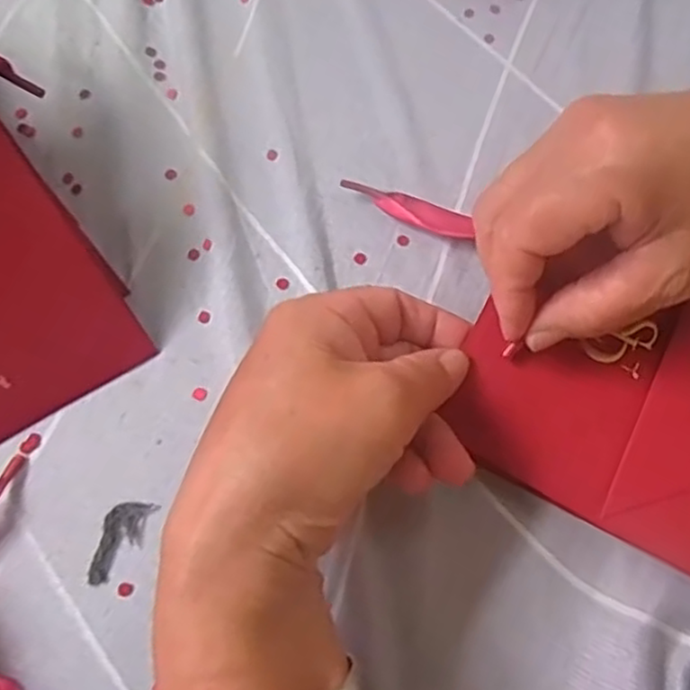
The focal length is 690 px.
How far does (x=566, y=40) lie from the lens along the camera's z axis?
0.317m

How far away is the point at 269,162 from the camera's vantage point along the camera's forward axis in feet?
1.036

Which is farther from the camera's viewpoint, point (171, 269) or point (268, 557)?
point (171, 269)

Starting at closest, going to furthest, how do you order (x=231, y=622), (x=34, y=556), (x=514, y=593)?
1. (x=231, y=622)
2. (x=514, y=593)
3. (x=34, y=556)

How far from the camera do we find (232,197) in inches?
12.29

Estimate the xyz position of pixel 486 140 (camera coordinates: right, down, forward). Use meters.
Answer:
(0.066, -0.095, 0.305)

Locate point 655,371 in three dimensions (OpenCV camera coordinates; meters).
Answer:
(0.121, 0.010, 0.257)

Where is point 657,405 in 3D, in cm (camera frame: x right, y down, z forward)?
(12.0, 2.3, 25.4)

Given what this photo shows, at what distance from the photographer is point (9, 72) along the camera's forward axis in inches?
12.27

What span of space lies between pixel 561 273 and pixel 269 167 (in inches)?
5.79

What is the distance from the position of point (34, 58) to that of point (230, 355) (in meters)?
0.195

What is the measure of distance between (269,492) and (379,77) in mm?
214

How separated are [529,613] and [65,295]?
21.4 cm

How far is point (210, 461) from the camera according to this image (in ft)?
0.671

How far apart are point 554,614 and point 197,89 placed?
0.278 meters

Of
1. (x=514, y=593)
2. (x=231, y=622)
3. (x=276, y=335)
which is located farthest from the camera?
(x=514, y=593)

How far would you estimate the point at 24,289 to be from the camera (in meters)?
0.282

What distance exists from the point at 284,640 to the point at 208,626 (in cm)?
2.1

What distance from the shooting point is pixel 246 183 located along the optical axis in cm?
31.3

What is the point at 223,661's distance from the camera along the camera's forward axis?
0.618 feet

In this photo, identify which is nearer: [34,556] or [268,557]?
[268,557]

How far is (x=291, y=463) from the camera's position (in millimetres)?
197

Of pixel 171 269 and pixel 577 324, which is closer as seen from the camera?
pixel 577 324
